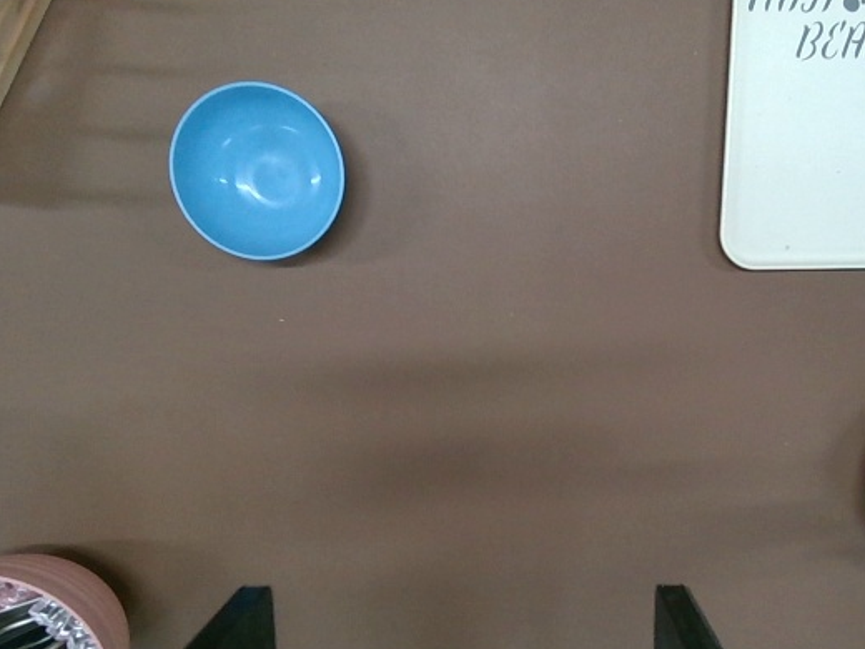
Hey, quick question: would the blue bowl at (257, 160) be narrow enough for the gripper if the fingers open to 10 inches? Yes.
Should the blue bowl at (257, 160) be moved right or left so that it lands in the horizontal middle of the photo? Right.
